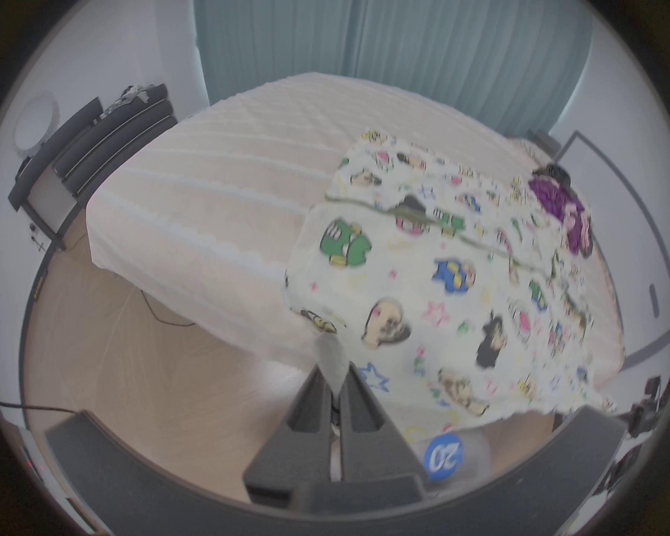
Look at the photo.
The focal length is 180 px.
**Question:** The spot at [221, 127] or the spot at [289, 349]: which one is nearer the camera?
**Answer:** spot at [289, 349]

**Question:** The spot at [253, 208] or the spot at [259, 134]: which one is nearer the camera?
**Answer:** spot at [253, 208]

**Question:** The spot at [431, 134] or the spot at [345, 251]: which one is nearer the camera?
**Answer:** spot at [345, 251]

**Question:** Determine whether the spot at [325, 248] is positioned at a distance of less than 2.7 inches from the camera.
**Answer:** No

**Question:** The spot at [325, 248] to the spot at [259, 134], how far in inches? Roughly is fine. Leave out the unit.
**Answer:** 12

**Question:** Kindly provide the distance between the spot at [289, 349] and the spot at [253, 208]. Measure in inches. Roughly is fine. Leave out the unit.
**Answer:** 6

